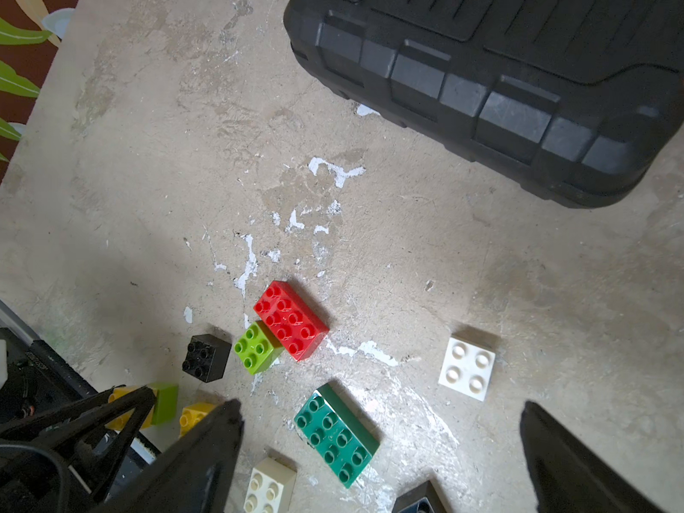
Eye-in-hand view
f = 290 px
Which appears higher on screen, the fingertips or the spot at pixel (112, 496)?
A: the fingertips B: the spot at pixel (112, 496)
A

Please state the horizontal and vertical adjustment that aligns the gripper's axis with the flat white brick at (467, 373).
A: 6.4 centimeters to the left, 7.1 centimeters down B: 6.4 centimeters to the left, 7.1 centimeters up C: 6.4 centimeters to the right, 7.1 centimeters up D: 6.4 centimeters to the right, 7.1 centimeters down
D

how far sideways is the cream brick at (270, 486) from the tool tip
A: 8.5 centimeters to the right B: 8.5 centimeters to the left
B

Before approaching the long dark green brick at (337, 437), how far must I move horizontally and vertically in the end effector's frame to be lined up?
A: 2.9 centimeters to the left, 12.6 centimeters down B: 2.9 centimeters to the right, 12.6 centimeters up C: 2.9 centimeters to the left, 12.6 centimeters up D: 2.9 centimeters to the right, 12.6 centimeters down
A

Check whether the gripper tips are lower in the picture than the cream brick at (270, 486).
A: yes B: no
B

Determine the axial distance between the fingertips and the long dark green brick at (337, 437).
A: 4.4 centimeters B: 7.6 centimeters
B

